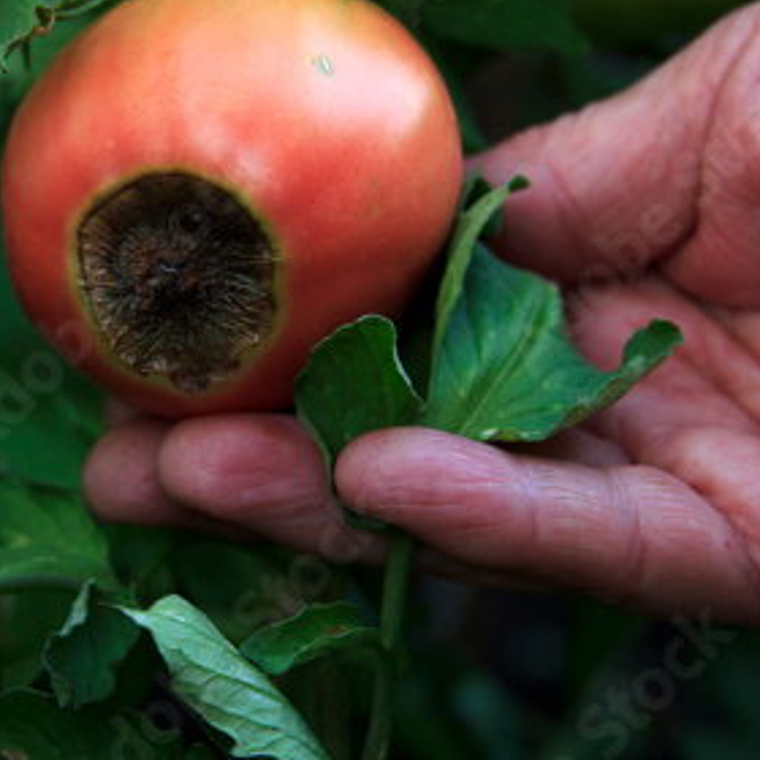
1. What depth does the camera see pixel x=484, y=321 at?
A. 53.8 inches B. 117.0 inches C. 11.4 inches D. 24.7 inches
C.
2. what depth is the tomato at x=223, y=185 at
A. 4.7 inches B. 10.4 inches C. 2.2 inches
B.
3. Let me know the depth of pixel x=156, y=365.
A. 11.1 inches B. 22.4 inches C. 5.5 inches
A.
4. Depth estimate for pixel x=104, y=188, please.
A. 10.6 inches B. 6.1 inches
A.
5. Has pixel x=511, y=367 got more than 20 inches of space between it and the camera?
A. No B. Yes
A.
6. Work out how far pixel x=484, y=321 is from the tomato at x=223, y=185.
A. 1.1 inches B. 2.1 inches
B.
